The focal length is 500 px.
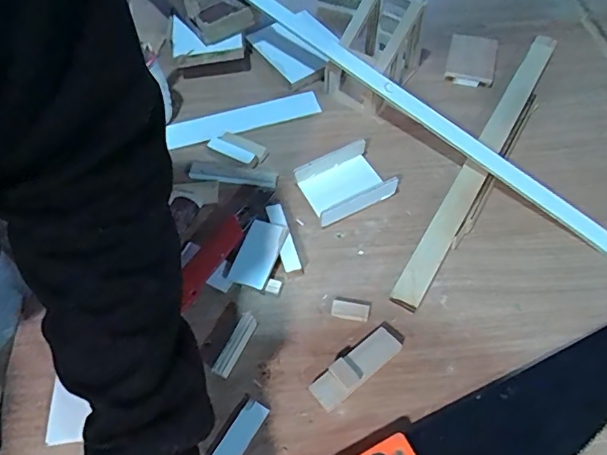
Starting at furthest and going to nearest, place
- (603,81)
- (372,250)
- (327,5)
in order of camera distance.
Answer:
(327,5)
(603,81)
(372,250)

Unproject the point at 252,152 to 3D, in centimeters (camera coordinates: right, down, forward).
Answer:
(-6.5, -9.7, 63.9)

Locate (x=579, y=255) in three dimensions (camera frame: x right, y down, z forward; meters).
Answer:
(0.308, 0.031, 0.555)

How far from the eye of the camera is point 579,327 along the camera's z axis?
0.514m

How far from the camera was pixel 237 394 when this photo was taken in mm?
479

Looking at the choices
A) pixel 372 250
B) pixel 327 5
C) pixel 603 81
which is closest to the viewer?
pixel 372 250

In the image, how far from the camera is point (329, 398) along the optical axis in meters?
0.464

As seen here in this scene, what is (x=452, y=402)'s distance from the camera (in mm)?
474

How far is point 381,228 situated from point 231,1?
395 mm

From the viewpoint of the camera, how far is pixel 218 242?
22.16 inches

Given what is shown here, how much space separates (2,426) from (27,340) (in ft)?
0.278

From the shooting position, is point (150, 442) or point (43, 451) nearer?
point (150, 442)

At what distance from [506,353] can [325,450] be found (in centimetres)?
20.2

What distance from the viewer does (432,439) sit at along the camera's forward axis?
452 millimetres

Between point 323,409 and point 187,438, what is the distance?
6.61 inches

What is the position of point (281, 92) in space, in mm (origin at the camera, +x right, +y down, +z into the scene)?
(-32, -195, 720)

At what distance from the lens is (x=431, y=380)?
48.8 cm

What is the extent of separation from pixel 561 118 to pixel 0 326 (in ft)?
2.385

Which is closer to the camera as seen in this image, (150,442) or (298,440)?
(150,442)

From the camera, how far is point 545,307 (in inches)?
20.58

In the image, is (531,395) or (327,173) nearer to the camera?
(531,395)

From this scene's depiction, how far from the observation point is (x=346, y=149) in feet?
2.058

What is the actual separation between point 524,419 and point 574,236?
226 mm
